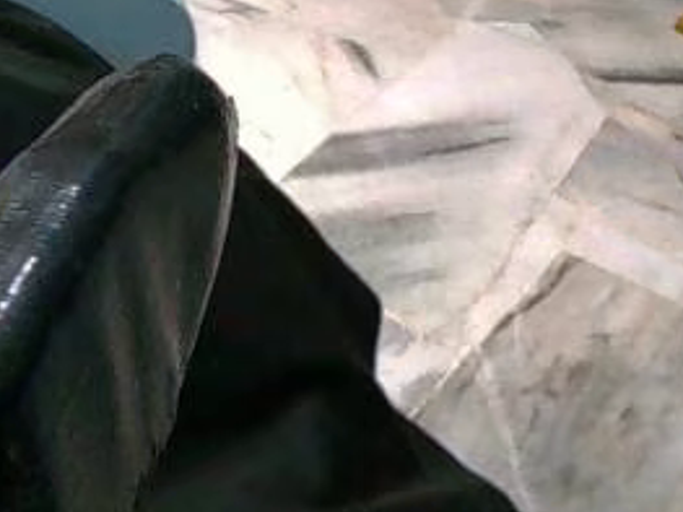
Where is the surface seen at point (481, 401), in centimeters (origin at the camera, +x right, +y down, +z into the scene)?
(15.4, 15.8, 118.3)

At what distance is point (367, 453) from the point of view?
0.384 m

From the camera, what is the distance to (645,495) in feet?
3.650

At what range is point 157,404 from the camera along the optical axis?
83 millimetres

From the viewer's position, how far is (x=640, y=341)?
126.9cm

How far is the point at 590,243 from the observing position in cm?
139.1

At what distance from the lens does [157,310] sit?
81 mm

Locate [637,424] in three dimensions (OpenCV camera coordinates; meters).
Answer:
(0.327, 0.186, 1.177)

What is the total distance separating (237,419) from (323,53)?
1.329 meters

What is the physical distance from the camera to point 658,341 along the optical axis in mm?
1272

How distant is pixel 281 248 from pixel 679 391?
0.895m

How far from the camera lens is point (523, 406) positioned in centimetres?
118.2

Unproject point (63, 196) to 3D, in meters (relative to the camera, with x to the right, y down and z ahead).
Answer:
(-0.018, -0.004, 0.073)

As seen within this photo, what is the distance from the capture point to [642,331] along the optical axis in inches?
50.41
